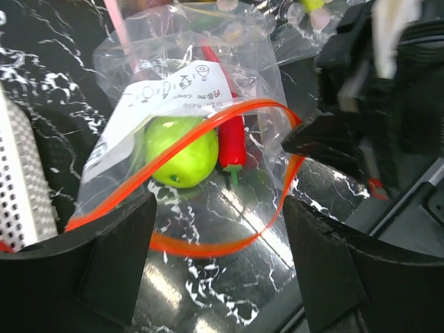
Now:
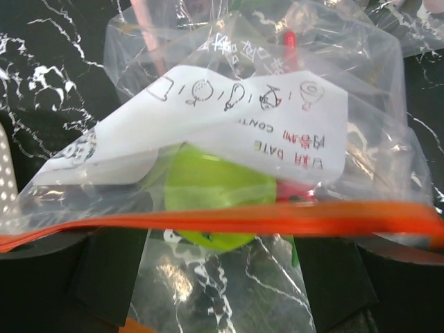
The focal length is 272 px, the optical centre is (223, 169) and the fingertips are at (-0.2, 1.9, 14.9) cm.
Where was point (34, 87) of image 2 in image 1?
[46, 88]
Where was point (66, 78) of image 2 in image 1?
[70, 81]
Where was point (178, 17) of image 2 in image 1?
[151, 35]
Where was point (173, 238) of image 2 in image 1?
[154, 188]
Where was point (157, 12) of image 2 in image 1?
[135, 32]
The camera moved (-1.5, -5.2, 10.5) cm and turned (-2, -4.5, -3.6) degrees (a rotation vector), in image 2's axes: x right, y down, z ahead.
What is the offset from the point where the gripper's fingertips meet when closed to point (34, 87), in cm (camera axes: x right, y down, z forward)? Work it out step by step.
Match in image 1: (46, 88)
Lens distortion: small
With the camera's turn undone = (46, 88) rotated by (2, 4.5, 3.6) degrees = (79, 72)
Disparity in x = 79 - 34 = 45 px
Pixels from centre = 79 - 223 = -144 px
Depth = (focal length * move right - pixels from centre * move ahead) / disparity = (272 * (-1.5) - (-144) * 10.5) / 45 = (-408 - (-1512)) / 45 = 1104 / 45 = 24.5 cm
Right of the camera ≈ -17.3 cm
Down from the camera ≈ -7.5 cm
Offset = (right, down, depth) - fingertips = (-17.3, -7.5, 24.5) - (-0.2, 1.9, 14.9) = (-17.1, -9.4, 9.6) cm
Is that point where the fingertips would close? no
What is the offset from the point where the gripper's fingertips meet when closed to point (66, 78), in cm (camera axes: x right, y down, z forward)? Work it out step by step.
Match in image 1: (70, 81)
Lens distortion: small
With the camera's turn undone = (70, 81) rotated by (2, 4.5, 3.6) degrees = (101, 65)
Disparity in x = 101 - 66 = 35 px
Pixels from centre = 101 - 223 = -122 px
Depth = (focal length * move right - pixels from centre * move ahead) / disparity = (272 * (-1.5) - (-122) * 10.5) / 35 = (-408 - (-1281)) / 35 = 873 / 35 = 24.9 cm
Right of the camera ≈ -14.6 cm
Down from the camera ≈ -8.4 cm
Offset = (right, down, depth) - fingertips = (-14.6, -8.4, 24.9) - (-0.2, 1.9, 14.9) = (-14.4, -10.3, 10.0) cm
Is that point where the fingertips would close? no
